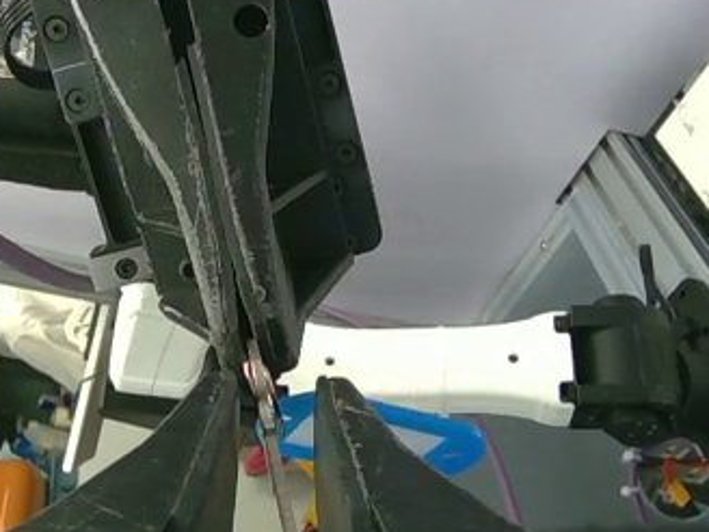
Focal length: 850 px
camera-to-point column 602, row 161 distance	32.2 inches
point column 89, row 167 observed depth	8.7 inches
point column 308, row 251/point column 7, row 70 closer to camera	point column 308, row 251
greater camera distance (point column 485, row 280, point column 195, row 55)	point column 485, row 280
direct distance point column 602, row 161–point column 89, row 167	26.4 inches
